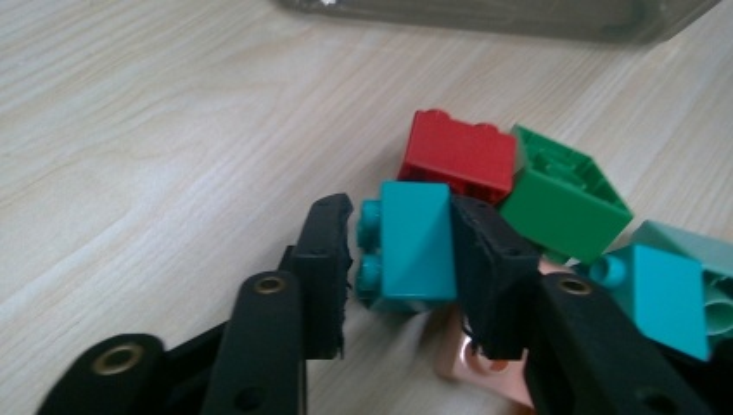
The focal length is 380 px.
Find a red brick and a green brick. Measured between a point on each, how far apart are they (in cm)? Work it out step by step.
Red brick: at (460, 156), depth ≈ 10.8 cm
Green brick: at (560, 196), depth ≈ 10.2 cm
Difference across the image ≈ 2.9 cm
Depth difference = 10.8 - 10.2 = 0.6 cm
Total distance = √(difference across the image² + depth difference²) = √(2.9² + 0.6²) = 3.0 cm
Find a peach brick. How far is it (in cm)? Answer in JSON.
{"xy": [483, 367], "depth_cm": 9.8}
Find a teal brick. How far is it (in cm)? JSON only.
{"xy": [408, 248], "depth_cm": 8.6}
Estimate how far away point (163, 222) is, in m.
0.123
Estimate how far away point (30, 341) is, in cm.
10.7
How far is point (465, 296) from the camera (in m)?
0.081
